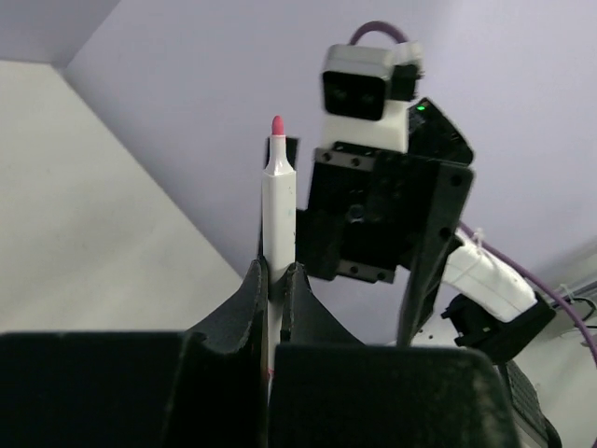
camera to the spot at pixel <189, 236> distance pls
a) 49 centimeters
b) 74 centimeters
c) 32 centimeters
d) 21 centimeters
b

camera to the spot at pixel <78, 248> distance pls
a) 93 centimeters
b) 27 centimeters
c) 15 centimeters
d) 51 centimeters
d

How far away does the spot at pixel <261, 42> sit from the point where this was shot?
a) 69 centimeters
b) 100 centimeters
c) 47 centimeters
a

